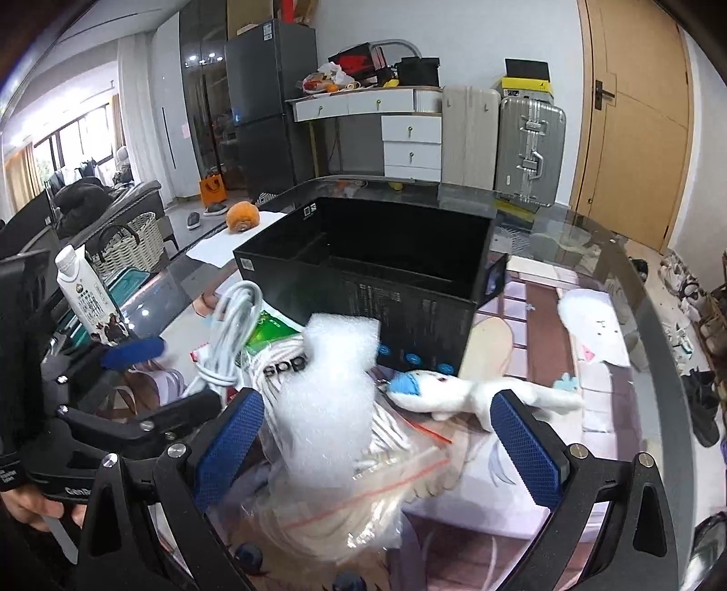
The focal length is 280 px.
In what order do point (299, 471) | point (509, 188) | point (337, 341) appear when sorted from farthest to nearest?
point (509, 188) → point (337, 341) → point (299, 471)

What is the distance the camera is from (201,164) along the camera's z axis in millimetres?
2107

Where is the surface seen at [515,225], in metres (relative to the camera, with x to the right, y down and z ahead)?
(0.216, -0.141, 0.383)

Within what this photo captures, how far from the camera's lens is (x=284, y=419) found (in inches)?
3.93

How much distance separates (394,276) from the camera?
277 millimetres

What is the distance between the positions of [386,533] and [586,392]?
171 millimetres

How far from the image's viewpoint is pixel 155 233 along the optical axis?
2.243 ft

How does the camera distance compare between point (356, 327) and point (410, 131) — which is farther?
point (410, 131)

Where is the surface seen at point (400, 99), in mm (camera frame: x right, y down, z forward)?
(126, -1150, 1160)

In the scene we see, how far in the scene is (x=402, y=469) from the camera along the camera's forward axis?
0.112 metres

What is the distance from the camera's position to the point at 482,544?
102mm

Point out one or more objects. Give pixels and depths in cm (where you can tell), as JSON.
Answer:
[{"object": "bubble-wrap roll", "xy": [332, 378], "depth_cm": 11.3}, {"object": "black box", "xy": [376, 268], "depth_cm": 28.7}, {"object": "white plush fish", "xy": [458, 391], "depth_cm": 14.7}, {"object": "glass table", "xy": [604, 255]}]

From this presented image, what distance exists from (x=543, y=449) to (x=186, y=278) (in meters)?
0.409

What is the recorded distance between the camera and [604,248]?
333 millimetres

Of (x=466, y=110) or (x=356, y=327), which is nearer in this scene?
(x=356, y=327)

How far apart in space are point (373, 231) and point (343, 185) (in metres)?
0.370

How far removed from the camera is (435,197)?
18.53 inches

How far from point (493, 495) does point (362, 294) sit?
14.0 centimetres
